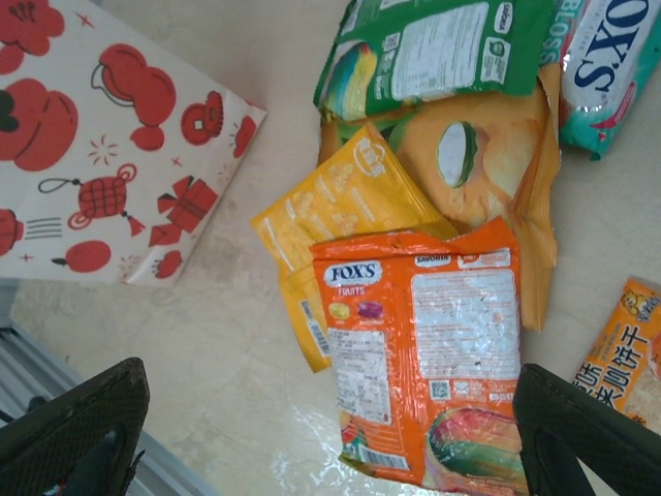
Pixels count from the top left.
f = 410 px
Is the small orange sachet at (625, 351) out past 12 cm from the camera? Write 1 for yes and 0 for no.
1
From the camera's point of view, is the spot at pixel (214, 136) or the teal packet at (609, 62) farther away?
The spot at pixel (214, 136)
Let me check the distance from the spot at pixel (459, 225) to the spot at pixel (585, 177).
8.2 cm
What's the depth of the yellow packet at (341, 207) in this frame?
27.2 cm
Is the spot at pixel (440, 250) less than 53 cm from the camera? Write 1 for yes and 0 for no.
1
